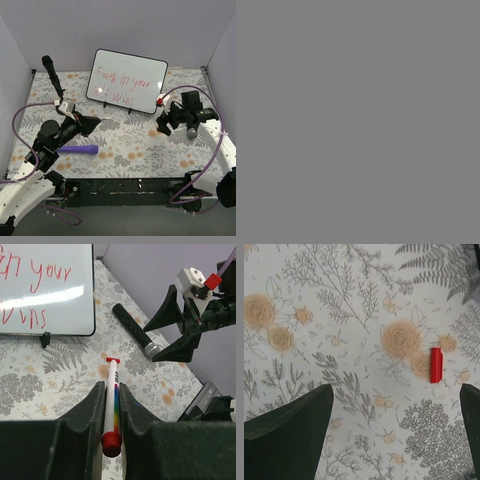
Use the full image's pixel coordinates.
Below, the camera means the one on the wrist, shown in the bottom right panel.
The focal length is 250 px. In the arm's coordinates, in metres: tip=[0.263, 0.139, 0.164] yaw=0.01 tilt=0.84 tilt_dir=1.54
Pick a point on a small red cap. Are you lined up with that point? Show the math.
Small red cap: pixel (436, 365)
Where the gripper would land, going straight down: (392, 370)
Error right in the picture ≈ 0.050 m
Error up in the picture ≈ 0.006 m
Picture right, in the arm's axes = (cos(yaw), sin(yaw)) = (cos(0.01), sin(0.01)) = (1.000, 0.010)
Picture up, in the arm's axes = (-sin(yaw), cos(yaw)) = (-0.010, 1.000)
Move = error right × picture right + error up × picture up = 0.050 × (1.000, 0.010) + 0.006 × (-0.010, 1.000) = (0.050, 0.007) m
New position = tip + move = (0.263, 0.139) + (0.050, 0.007) = (0.313, 0.146) m
Length of the move = √(0.050² + 0.007²) = 0.050 m
Lined up (within 0.02 m)? 0.050 ≥ 0.02, so no
